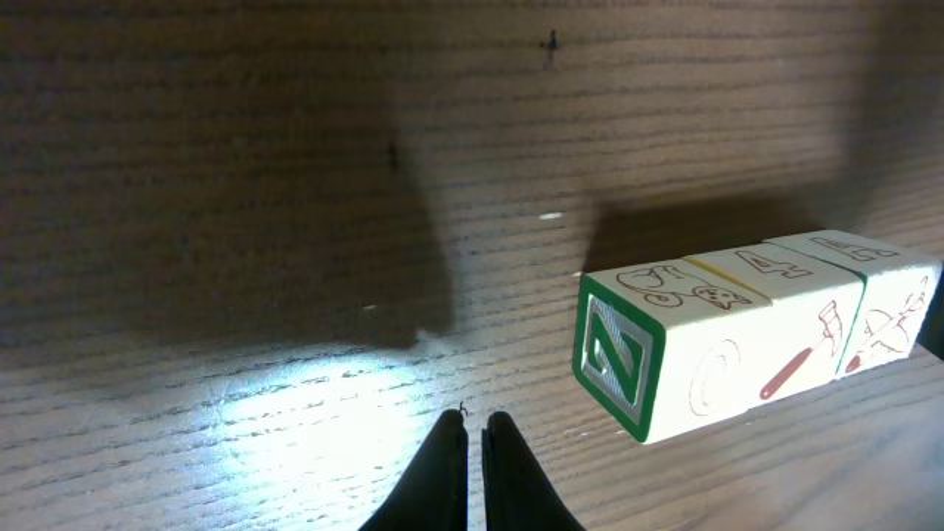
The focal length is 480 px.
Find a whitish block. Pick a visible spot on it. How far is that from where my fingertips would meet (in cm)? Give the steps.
Where the fingertips would meet: pixel (470, 436), depth ≈ 9.5 cm
Whitish block: pixel (900, 273), depth ≈ 11.4 cm
Ahead = object depth − fingertip depth = 11.4 − 9.5 = 1.9 cm
Right of the fingertips ≈ 10.3 cm
Down from the fingertips ≈ -3.2 cm
Total distance = √(ahead² + right² + down²) = √(1.9² + 10.3² + (-3.2)²) = 11.0 cm
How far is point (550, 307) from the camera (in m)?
0.118
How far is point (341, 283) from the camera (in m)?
0.096
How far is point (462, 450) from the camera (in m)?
0.082
